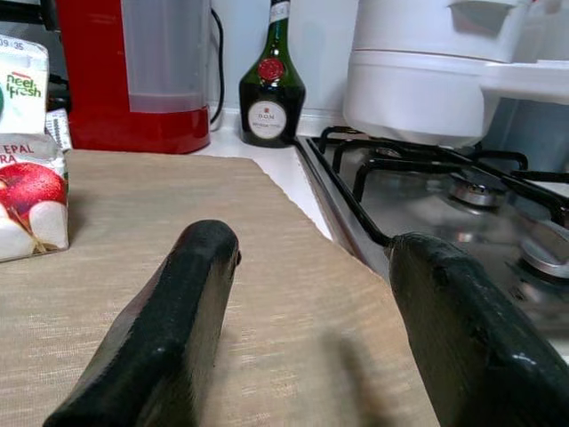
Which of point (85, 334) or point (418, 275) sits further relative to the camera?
point (85, 334)

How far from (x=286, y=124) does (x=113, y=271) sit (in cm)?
39.4

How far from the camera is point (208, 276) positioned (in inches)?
2.83

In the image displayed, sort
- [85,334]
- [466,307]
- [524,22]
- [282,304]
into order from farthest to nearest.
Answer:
1. [524,22]
2. [282,304]
3. [85,334]
4. [466,307]

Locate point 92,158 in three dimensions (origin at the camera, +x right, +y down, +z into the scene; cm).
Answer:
(-20.7, -5.6, 39.2)

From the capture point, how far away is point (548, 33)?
474mm

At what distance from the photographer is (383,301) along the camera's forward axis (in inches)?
6.90

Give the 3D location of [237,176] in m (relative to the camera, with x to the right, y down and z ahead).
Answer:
(-0.048, -0.036, 0.386)

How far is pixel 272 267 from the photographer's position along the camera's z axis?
0.688 feet

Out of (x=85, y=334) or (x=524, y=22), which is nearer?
(x=85, y=334)

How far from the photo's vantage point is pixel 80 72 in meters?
0.40

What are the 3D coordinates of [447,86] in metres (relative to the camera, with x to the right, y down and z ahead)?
(0.180, -0.134, 0.388)

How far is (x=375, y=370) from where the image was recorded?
0.14m

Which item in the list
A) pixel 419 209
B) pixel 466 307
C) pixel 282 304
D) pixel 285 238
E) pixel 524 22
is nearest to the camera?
pixel 466 307

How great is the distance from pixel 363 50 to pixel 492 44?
0.455 ft

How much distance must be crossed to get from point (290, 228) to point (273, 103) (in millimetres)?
302

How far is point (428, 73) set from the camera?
38.7 centimetres

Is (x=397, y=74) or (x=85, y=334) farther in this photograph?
(x=397, y=74)

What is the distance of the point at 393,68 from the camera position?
40.2cm

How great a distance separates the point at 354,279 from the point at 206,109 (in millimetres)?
384

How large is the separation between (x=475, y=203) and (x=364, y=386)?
0.25 m

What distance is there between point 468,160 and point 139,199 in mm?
340

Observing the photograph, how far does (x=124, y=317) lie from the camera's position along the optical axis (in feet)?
0.20
